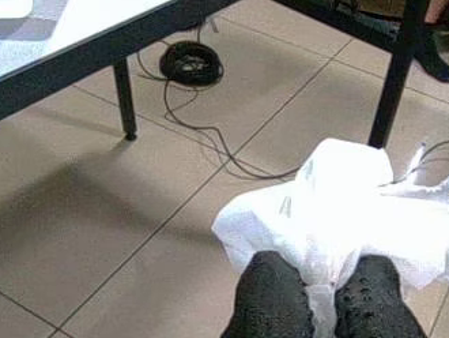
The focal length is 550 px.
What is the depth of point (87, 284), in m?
0.954
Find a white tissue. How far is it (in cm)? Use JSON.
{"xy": [342, 211], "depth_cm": 9.1}
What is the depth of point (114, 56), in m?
0.239
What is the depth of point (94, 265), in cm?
98.1
